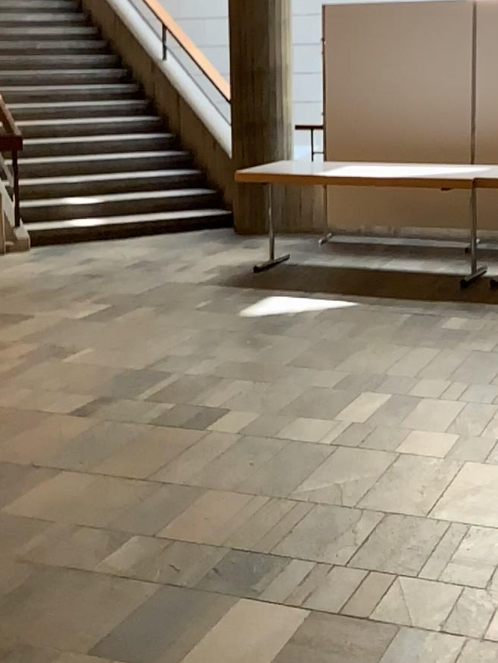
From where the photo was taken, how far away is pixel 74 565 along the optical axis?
376cm

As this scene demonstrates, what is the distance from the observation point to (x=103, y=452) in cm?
476

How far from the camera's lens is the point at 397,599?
137 inches

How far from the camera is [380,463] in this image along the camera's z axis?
4554 mm

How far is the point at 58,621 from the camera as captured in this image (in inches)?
134
